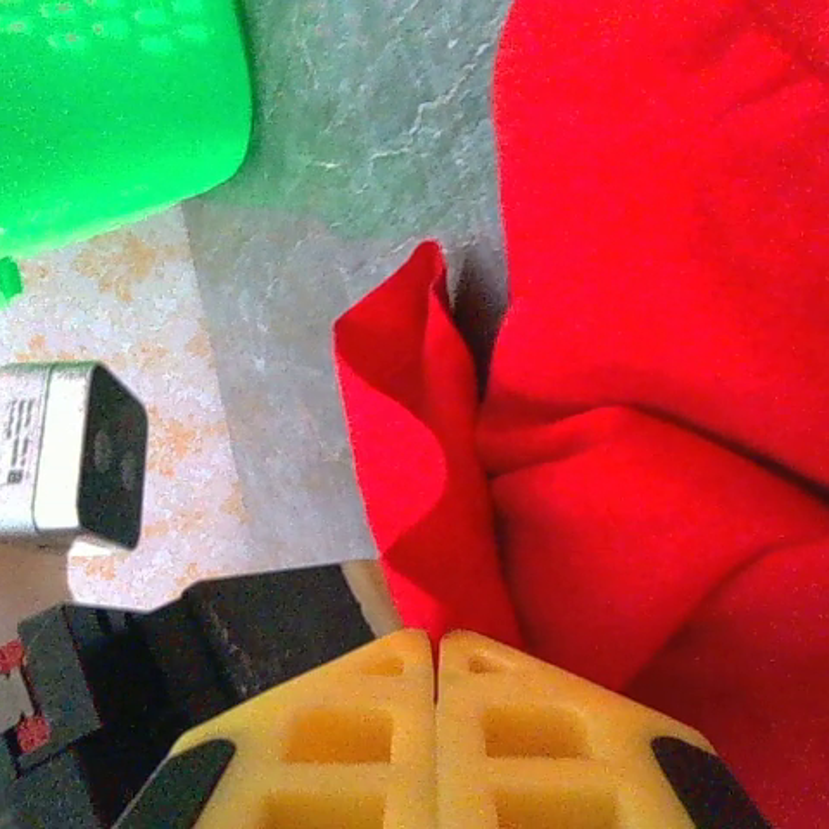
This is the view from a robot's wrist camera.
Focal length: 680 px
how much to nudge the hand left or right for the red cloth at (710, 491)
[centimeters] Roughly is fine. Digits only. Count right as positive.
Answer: 4
